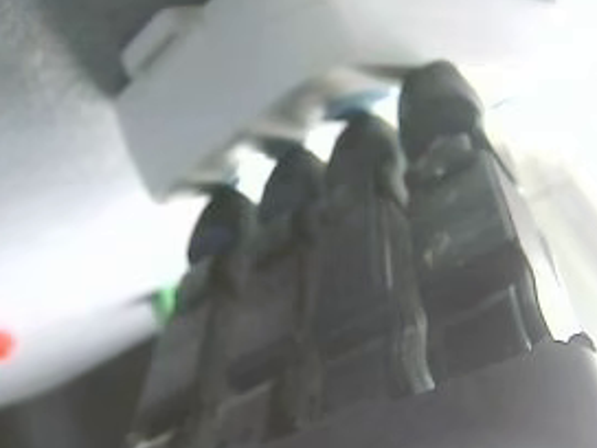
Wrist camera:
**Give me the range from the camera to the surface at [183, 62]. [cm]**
18.9 centimetres

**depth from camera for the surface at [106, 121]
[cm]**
22.4 centimetres

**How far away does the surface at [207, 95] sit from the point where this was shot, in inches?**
7.2 inches

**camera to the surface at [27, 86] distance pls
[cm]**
18.3 centimetres

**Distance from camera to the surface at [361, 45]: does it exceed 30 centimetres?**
no

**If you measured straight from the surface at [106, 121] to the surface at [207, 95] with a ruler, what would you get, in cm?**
5.4 centimetres

